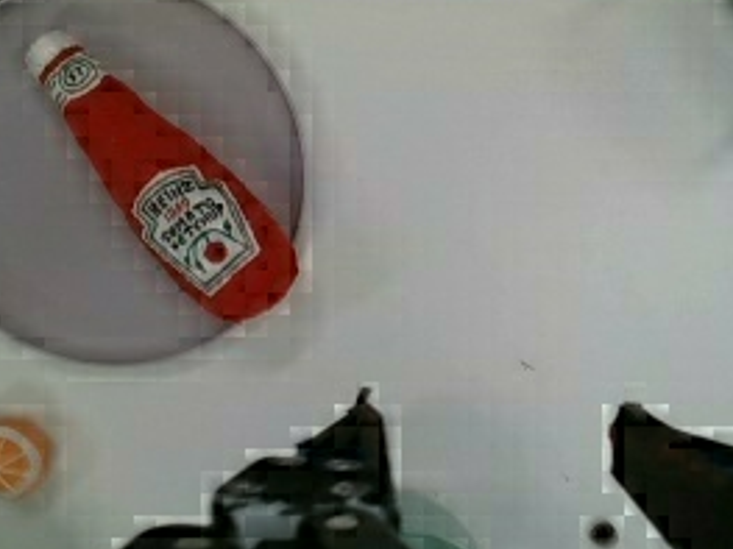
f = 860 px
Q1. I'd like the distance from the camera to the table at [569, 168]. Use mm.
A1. It's roughly 557 mm from the lens.

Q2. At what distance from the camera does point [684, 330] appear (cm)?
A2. I'd estimate 55.6 cm.

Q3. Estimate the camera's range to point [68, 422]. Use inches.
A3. 21.3 in.

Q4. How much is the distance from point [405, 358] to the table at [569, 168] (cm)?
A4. 16.1 cm

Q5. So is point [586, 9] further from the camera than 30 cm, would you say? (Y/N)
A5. Y.

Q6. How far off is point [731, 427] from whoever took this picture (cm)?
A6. 55.3 cm.

